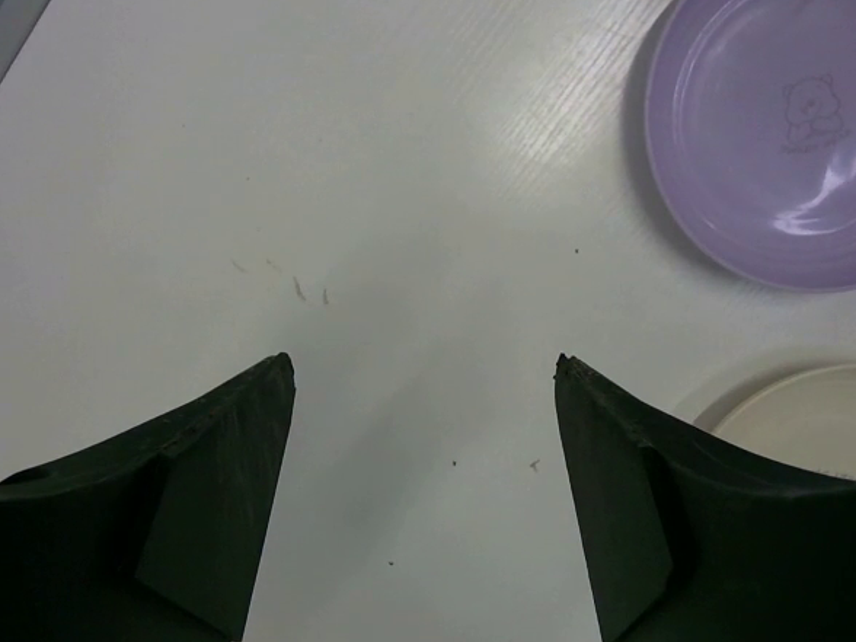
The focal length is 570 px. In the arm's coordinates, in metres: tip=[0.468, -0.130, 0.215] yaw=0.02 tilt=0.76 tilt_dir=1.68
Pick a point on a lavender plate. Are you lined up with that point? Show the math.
Lavender plate: at (778, 93)
Where the gripper would land if lowered straight down: (464, 292)
Offset right in the image ≈ 0.177 m
Offset up in the image ≈ 0.112 m
Image right, in the arm's axes = (cos(yaw), sin(yaw)) = (cos(0.02), sin(0.02)) = (1.000, 0.020)
Image up, in the arm's axes = (-sin(yaw), cos(yaw)) = (-0.020, 1.000)
Move = offset right * image right + offset up * image up = 0.177 * (1.000, 0.020) + 0.112 * (-0.020, 1.000) = (0.175, 0.116) m
Target = tip + move = (0.468, -0.130) + (0.175, 0.116) = (0.643, -0.014) m
Distance to move = sqrt(0.175^2 + 0.116^2) = 0.210 m
Lined up (within 0.02 m)? 0.210 >= 0.02, so no
